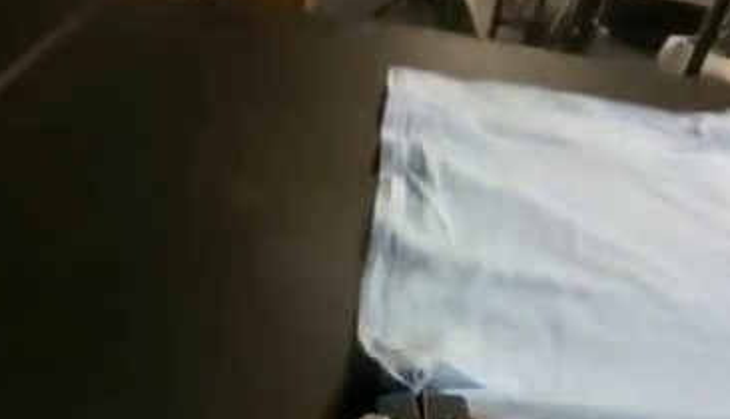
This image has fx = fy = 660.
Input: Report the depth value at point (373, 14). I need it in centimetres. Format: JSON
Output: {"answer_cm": 340.2}
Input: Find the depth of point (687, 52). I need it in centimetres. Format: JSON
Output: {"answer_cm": 281.7}
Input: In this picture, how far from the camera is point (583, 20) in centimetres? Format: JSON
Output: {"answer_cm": 225.7}
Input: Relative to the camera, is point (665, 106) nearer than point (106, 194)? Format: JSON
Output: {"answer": false}
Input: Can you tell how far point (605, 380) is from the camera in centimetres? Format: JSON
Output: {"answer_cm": 28.9}
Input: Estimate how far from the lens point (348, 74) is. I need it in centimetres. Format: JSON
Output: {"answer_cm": 54.5}
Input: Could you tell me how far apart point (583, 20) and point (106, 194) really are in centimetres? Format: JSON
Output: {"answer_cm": 219.5}
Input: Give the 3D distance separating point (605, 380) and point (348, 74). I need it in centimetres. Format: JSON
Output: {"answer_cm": 34.0}
